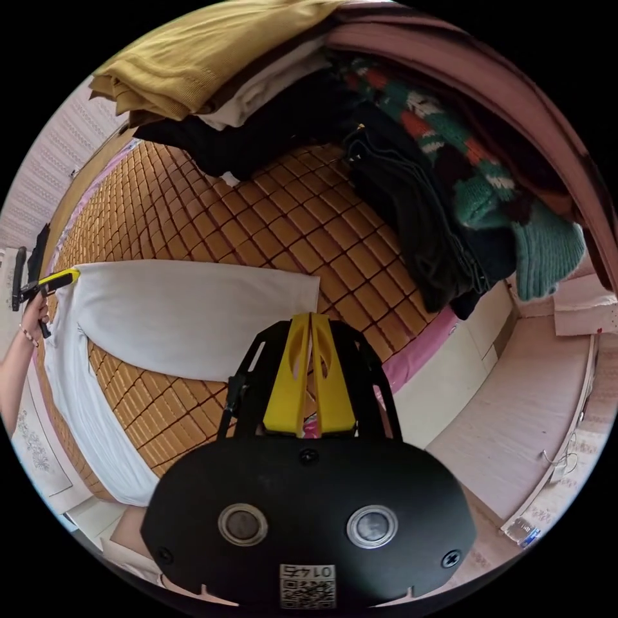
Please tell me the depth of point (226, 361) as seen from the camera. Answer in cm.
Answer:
Roughly 17.2 cm from the viewpoint.
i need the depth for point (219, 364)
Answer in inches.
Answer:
Point (219, 364) sits about 6.7 in away.
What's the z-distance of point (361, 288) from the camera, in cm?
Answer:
Approximately 17.6 cm.
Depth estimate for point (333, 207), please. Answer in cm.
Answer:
Close to 18.5 cm.
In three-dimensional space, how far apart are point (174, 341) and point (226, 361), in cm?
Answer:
Approximately 7.1 cm.
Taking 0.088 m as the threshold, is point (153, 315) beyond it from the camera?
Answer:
yes
